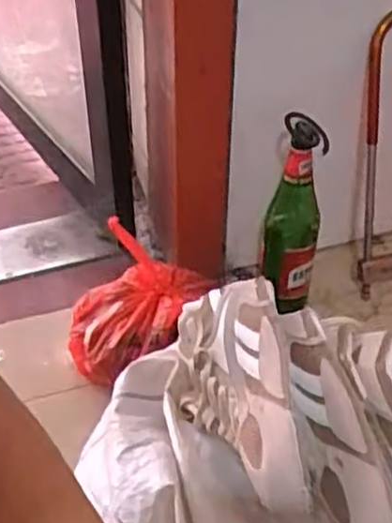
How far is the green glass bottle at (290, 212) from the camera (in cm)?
89.7
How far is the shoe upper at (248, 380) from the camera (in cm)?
65.7
